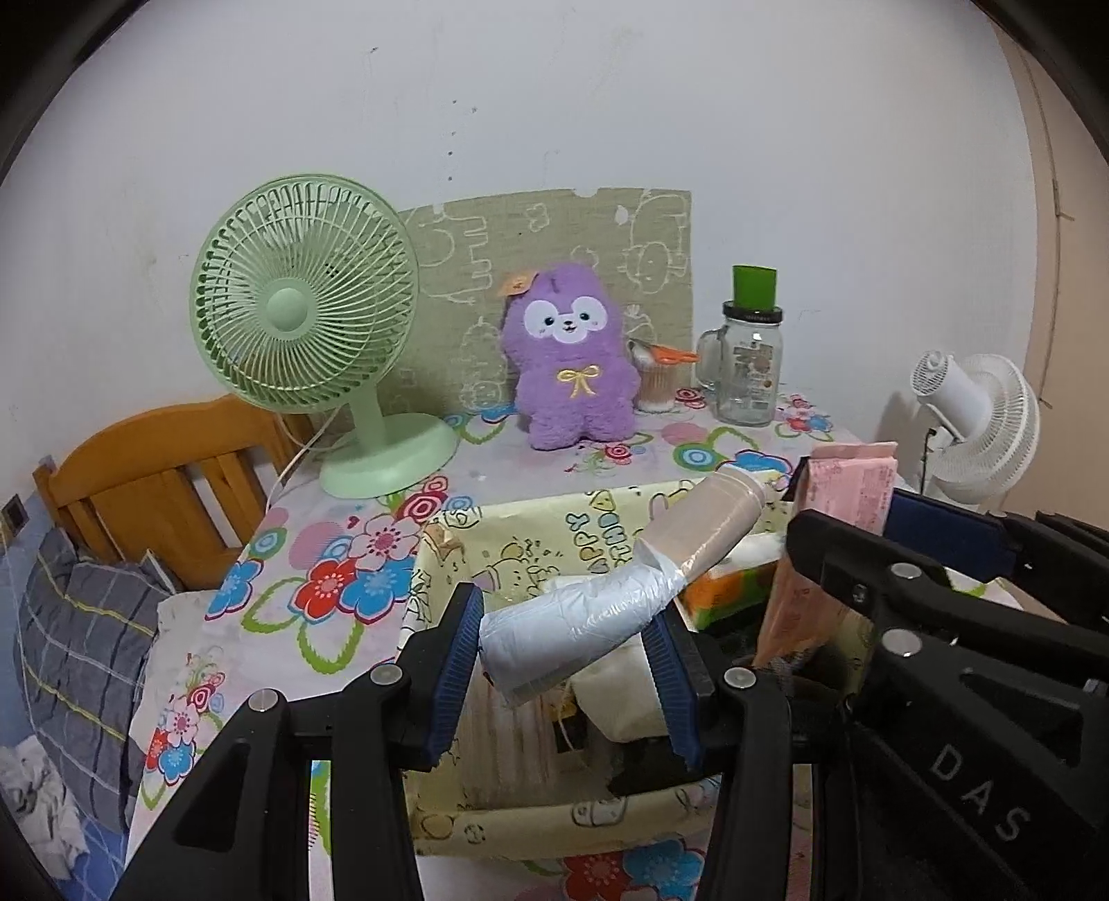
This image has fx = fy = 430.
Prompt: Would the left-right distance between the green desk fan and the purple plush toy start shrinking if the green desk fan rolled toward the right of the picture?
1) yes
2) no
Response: 1) yes

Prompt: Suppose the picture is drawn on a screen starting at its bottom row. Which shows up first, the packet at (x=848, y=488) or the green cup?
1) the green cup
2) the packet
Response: 2) the packet

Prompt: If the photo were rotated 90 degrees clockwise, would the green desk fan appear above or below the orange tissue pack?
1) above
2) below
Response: 1) above

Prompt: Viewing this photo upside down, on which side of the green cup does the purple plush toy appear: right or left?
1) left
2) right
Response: 2) right

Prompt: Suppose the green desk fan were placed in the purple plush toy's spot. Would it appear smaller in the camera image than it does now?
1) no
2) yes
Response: 2) yes

